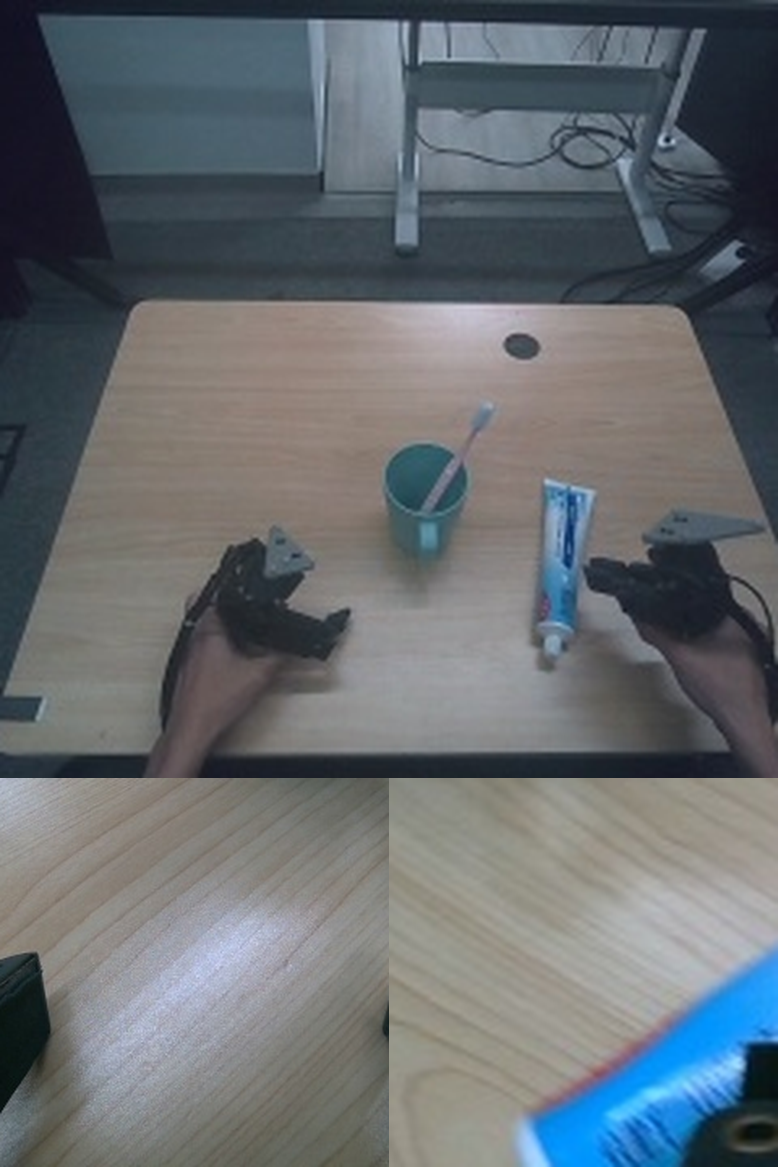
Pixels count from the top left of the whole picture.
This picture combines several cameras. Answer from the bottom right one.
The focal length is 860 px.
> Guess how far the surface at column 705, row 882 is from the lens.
Maybe 19.4 cm.
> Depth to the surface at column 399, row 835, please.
23.6 cm.
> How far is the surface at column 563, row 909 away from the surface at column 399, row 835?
approx 5.5 cm
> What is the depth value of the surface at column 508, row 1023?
19.5 cm or so.
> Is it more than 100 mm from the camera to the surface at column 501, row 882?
Yes
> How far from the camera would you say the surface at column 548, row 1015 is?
Close to 19.3 cm.
